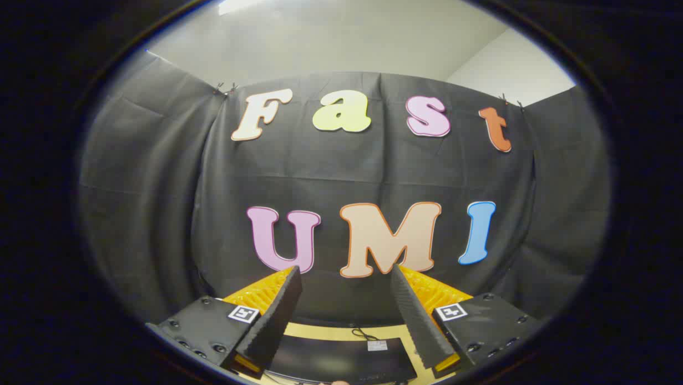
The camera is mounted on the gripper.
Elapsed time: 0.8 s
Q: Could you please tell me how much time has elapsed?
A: 0.8 seconds.
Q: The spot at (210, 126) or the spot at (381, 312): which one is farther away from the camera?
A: the spot at (210, 126)
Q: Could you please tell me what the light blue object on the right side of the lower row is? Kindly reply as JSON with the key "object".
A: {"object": "letter I"}
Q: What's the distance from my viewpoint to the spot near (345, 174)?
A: 615 mm
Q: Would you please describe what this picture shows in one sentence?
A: A fisheye view shows two black and yellow gripper fingers in front of a black cloth backdrop with colourful letters spelling "Fast UMI".
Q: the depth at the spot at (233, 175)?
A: 652 mm
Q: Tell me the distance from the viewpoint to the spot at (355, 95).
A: 658 mm
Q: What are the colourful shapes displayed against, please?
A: A black cloth backdrop.
